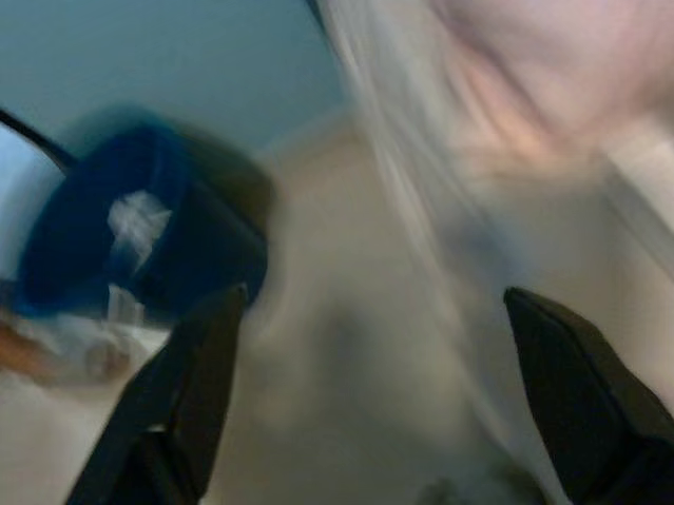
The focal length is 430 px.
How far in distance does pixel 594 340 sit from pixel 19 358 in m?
0.984

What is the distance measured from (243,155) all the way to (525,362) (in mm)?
740

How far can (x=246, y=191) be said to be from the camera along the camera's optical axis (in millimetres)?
821

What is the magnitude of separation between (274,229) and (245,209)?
71mm

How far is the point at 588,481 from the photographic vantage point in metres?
0.075

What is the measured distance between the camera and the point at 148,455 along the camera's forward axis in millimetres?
64

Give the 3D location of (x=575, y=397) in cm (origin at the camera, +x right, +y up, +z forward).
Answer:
(4.4, -2.7, 7.8)

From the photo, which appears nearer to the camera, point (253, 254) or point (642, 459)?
point (642, 459)

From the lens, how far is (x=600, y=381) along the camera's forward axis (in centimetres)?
7.3

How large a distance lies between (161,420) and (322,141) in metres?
0.752

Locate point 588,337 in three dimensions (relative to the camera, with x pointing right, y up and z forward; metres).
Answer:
(0.048, -0.016, 0.081)

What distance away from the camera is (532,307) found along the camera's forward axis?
96 millimetres

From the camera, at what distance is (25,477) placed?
0.772 meters

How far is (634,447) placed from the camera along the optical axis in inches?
2.58

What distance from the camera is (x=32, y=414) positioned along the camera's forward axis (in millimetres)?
831

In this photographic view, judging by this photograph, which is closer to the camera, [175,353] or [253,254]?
[175,353]

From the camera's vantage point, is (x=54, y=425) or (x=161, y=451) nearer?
(x=161, y=451)

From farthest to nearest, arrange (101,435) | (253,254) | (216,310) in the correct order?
(253,254) → (216,310) → (101,435)

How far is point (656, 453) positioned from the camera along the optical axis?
0.215 feet

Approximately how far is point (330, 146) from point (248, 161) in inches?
6.11

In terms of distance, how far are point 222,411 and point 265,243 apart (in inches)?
27.50

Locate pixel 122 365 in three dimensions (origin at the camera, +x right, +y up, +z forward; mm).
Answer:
(-389, -205, 777)

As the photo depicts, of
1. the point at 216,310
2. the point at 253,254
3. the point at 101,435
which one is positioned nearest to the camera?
the point at 101,435
